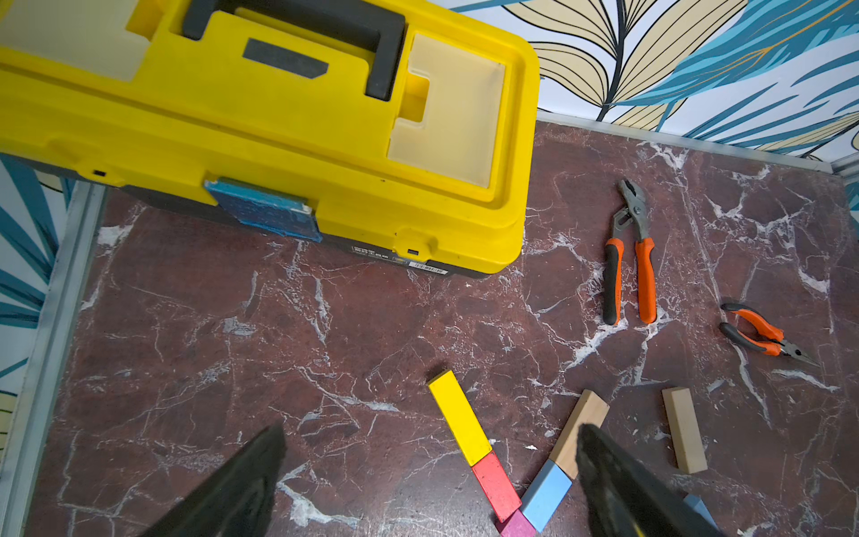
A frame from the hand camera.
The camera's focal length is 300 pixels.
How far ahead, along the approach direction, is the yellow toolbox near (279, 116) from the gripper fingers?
about 13.5cm
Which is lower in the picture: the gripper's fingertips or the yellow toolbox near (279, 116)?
the gripper's fingertips
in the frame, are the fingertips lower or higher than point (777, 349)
lower
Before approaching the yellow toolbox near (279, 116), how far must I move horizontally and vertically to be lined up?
8.9cm to the left, 8.3cm up
